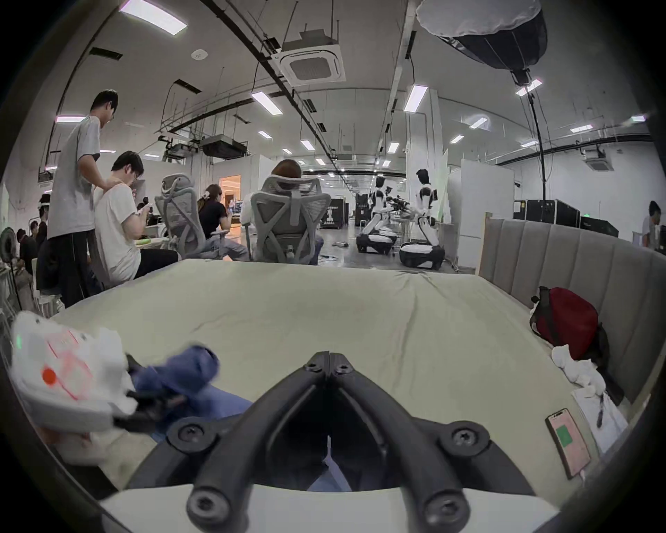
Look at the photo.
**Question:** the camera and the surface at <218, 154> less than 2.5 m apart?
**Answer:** no

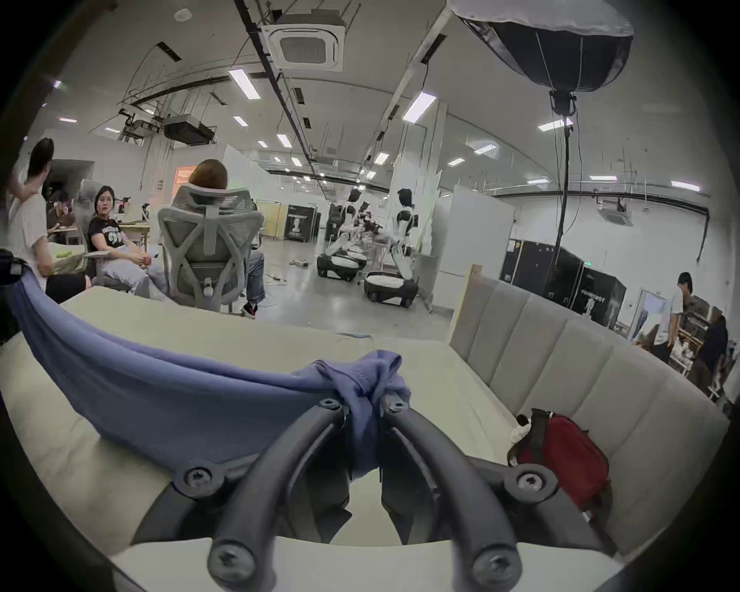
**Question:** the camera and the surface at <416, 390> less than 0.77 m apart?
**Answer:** yes

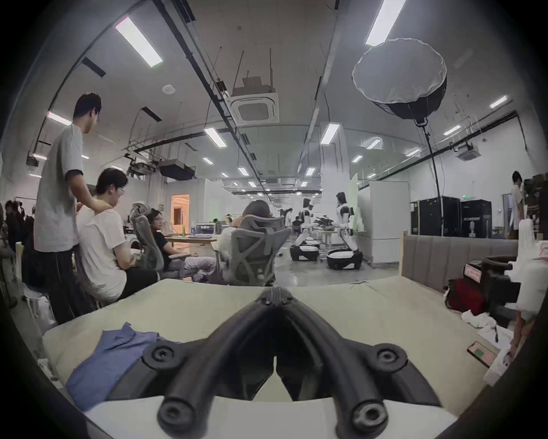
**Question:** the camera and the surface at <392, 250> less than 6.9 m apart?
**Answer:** yes

